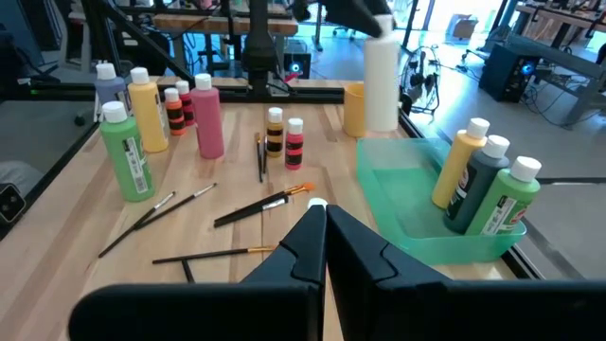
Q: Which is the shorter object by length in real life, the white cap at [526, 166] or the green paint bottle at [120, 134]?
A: white cap
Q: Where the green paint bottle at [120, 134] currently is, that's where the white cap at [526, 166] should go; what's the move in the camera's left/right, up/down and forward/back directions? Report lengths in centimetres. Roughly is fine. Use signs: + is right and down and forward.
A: -53, -5, +6
